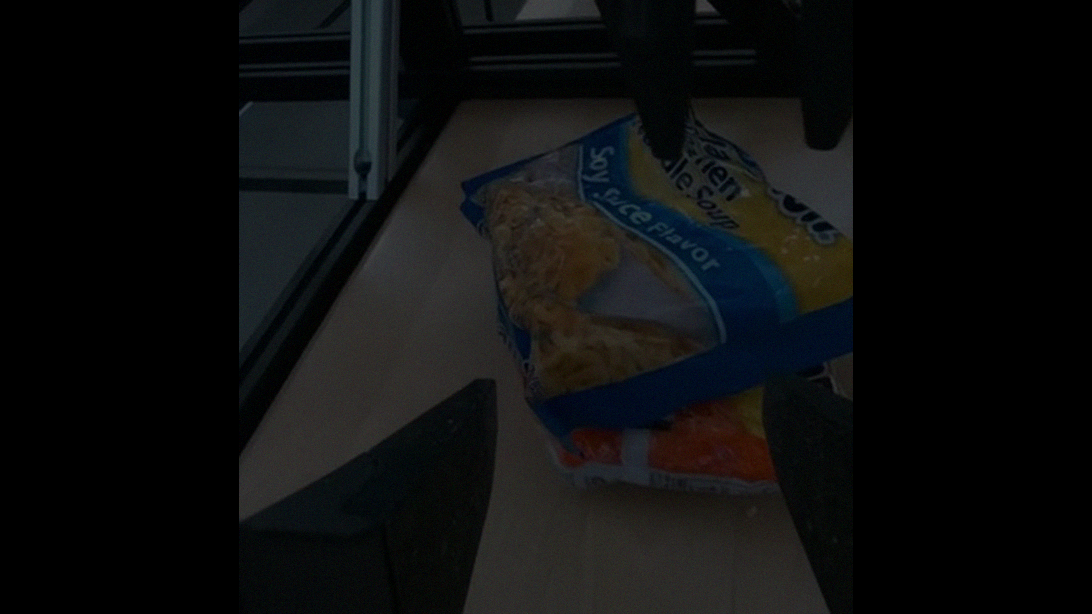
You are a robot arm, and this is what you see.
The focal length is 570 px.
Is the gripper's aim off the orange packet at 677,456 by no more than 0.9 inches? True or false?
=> false
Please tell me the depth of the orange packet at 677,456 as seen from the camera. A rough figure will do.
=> about 6 inches
